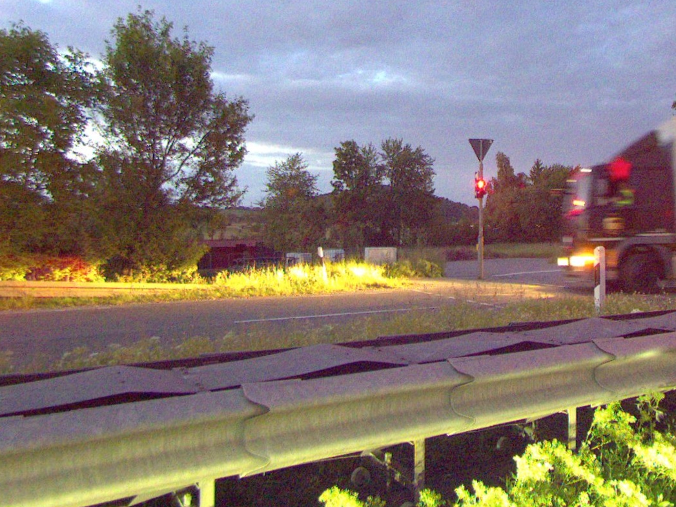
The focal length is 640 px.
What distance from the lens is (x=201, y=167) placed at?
1840 centimetres

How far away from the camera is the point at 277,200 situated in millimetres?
72952

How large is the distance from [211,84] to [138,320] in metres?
9.28

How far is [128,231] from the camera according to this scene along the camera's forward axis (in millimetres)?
17359

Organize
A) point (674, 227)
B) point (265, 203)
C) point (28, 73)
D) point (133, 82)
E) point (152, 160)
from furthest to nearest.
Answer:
point (265, 203) > point (152, 160) > point (133, 82) > point (28, 73) > point (674, 227)

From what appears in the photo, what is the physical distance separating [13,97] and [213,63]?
4.73 metres

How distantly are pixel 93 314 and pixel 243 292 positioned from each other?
3607 millimetres

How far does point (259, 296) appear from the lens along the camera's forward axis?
14.8 meters

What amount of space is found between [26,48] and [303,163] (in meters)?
62.3

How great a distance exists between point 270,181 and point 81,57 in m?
57.6

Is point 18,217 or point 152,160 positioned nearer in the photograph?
point 18,217

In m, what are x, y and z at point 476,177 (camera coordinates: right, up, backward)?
(4.52, 2.38, -20.32)

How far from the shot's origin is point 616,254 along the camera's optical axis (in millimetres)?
14337

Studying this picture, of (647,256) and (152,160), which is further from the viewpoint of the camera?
(152,160)

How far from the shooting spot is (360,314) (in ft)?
37.4

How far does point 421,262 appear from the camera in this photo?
68.0 ft

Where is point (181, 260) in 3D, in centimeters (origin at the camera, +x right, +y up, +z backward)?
(-419, -16, -1783)

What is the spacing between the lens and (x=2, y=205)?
16115 mm

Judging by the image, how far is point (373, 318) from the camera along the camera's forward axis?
415 inches

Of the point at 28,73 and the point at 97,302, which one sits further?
the point at 28,73

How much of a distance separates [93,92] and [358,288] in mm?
8198

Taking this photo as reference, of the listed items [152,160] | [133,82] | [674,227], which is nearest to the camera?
[674,227]

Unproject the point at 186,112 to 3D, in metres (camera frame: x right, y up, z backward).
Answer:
(-3.98, 3.61, -17.13)
